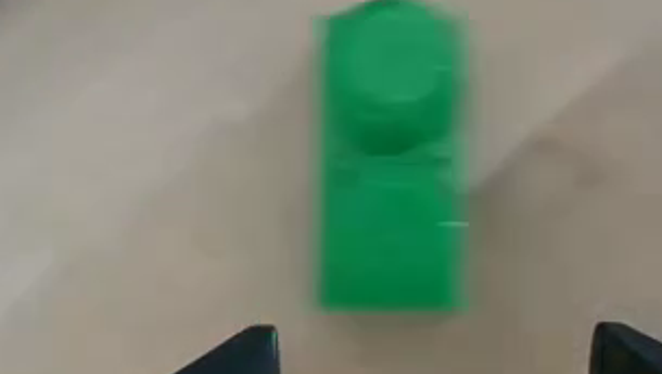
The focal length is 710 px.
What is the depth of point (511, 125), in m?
0.162
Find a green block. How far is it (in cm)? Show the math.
Pixel: (391, 153)
Opposite edges: (317, 154), (461, 154)
Size in pixels = 461 - 317 = 144 px
Actual size: about 2.8 cm
Distance = focal length * actual size / size in pixels = 710 * 2.8 / 144 = 13.8 cm
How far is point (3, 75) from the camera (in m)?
0.158
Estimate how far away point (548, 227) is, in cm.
16.1
